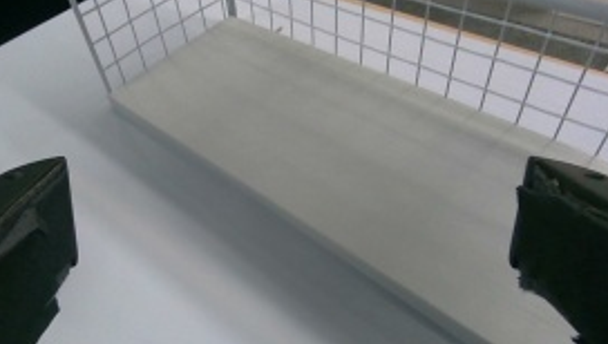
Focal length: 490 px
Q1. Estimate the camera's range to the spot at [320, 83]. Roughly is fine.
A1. The depth is 0.39 metres.

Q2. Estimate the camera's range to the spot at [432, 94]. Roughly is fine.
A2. The depth is 0.37 metres.

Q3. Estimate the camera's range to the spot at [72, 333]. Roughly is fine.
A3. The depth is 0.28 metres.

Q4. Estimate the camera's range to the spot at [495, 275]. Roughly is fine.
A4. The depth is 0.27 metres.

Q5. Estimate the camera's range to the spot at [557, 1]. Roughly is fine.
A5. The depth is 0.13 metres.

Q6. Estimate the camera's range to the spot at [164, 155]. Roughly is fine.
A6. The depth is 0.37 metres.

